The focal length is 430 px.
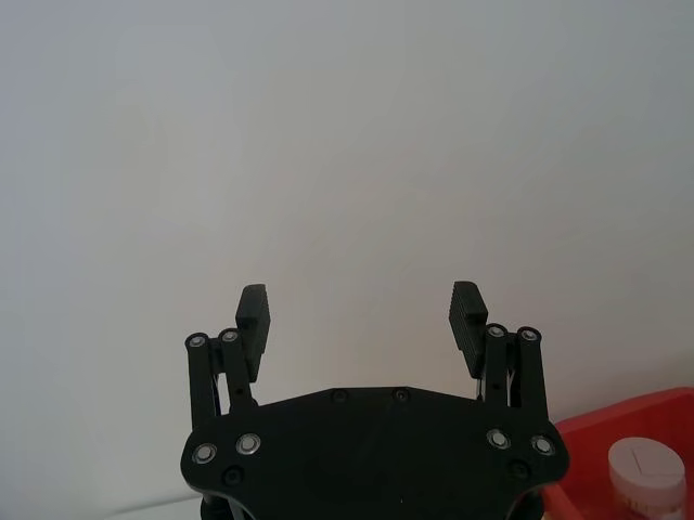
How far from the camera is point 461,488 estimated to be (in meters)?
0.10

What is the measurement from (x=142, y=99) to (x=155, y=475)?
387 mm

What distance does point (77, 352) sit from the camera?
0.42 m

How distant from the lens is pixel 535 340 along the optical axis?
0.14m

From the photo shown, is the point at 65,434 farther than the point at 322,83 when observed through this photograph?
Yes

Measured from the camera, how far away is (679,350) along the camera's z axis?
0.47m

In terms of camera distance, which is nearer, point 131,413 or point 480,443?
point 480,443

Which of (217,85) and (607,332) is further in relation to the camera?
(607,332)

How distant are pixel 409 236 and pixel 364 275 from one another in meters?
0.06

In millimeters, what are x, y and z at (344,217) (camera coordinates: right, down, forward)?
(-2, -42, 402)

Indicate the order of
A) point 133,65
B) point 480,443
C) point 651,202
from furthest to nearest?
point 651,202
point 133,65
point 480,443

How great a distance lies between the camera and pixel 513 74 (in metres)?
0.38

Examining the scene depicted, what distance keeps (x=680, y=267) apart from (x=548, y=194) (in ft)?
0.58

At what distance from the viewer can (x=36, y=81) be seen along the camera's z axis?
1.156 feet

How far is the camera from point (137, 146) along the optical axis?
37.3 centimetres

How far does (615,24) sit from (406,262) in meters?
0.28

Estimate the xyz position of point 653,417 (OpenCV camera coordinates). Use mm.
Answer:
(303, 154, 416)

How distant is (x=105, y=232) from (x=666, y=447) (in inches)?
20.36

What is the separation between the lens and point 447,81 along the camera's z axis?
374 millimetres

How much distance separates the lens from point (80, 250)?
395mm

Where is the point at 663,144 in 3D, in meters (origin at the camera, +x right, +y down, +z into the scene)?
(0.307, -0.114, 0.409)

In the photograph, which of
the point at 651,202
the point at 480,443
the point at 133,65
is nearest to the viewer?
the point at 480,443

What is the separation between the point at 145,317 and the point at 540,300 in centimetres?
40.0
